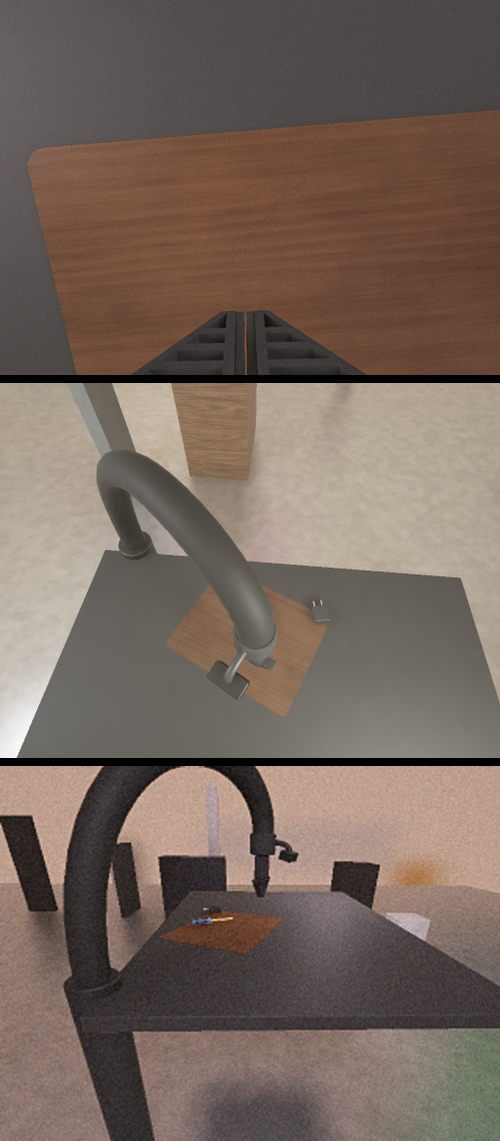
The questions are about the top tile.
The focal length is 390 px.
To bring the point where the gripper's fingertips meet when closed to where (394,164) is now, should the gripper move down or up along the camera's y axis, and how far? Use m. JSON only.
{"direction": "up", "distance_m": 0.054}

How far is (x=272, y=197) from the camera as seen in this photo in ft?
0.642

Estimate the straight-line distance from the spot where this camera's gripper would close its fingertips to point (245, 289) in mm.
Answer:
93

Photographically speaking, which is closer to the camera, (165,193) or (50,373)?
(165,193)

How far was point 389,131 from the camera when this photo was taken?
0.188m

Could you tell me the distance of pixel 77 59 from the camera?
177 mm

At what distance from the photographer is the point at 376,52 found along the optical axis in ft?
0.588

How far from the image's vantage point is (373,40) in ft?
0.584

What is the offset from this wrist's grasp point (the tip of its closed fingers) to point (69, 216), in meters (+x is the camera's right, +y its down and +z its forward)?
(-0.089, -0.028, 0.079)

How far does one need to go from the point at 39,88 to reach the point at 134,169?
56 millimetres

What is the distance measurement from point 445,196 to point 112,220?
16.9 centimetres

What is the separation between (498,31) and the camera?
178 millimetres

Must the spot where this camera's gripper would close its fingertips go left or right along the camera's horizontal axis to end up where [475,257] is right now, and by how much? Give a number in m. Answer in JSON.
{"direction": "right", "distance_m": 0.122}

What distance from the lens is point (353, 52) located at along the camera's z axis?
0.588ft

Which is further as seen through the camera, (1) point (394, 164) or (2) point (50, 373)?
(2) point (50, 373)

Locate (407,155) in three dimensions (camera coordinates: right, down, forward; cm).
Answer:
(7.7, -1.6, 19.2)

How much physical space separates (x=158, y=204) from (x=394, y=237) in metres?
0.122

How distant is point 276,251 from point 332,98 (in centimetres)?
8.1

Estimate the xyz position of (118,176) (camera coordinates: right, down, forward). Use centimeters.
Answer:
(-6.4, -0.6, 19.1)

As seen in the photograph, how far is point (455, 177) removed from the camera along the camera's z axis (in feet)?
0.642

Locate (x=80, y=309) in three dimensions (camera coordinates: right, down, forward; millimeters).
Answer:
(-91, 66, 210)

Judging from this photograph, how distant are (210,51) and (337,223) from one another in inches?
4.10

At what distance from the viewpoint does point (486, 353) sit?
0.736 ft

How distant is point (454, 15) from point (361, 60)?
0.148 ft
